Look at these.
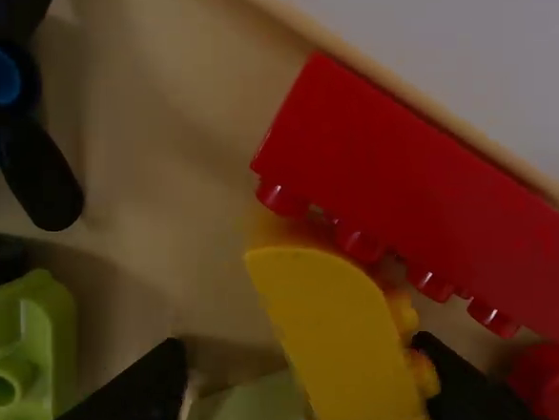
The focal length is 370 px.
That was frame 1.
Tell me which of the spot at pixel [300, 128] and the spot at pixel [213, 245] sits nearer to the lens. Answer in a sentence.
From the camera's viewpoint, the closer of the spot at pixel [300, 128] and the spot at pixel [213, 245] is the spot at pixel [300, 128].
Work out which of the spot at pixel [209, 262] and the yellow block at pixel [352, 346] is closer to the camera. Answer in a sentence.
Checking the spot at pixel [209, 262] against the yellow block at pixel [352, 346], the one with less depth is the yellow block at pixel [352, 346].
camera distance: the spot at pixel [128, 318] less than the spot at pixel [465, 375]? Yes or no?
No.
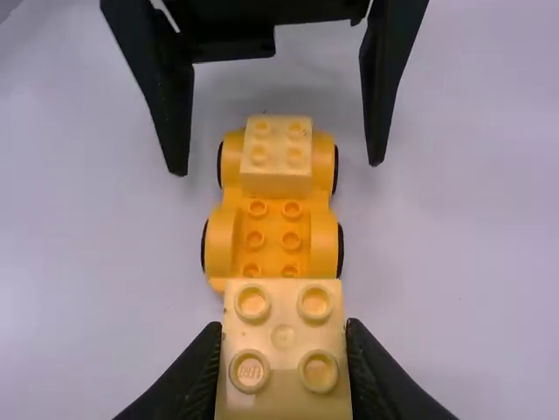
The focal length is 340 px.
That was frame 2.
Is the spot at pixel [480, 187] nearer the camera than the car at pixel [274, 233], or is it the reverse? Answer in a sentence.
In this photo, of the spot at pixel [480, 187] and the car at pixel [274, 233], the one closer to the camera is the car at pixel [274, 233].
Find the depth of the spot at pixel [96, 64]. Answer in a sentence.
By my estimate, the spot at pixel [96, 64] is 254 mm from the camera.
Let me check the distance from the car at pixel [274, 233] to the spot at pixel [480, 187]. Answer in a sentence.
Measured in 3D, the distance from the car at pixel [274, 233] to the spot at pixel [480, 187] is 126 mm.
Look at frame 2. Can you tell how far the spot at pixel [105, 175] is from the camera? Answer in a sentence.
Seen from the camera, the spot at pixel [105, 175] lies at a depth of 199 mm.
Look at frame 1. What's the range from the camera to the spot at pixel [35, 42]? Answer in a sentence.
The spot at pixel [35, 42] has a depth from the camera of 84 mm.
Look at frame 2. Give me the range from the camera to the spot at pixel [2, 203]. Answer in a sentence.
Looking through the camera, the spot at pixel [2, 203] is about 189 mm away.
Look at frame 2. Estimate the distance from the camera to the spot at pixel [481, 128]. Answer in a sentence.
By my estimate, the spot at pixel [481, 128] is 218 mm from the camera.
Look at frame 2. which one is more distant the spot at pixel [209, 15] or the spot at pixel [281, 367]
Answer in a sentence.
From the camera's viewpoint, the farther of the spot at pixel [209, 15] and the spot at pixel [281, 367] is the spot at pixel [209, 15].
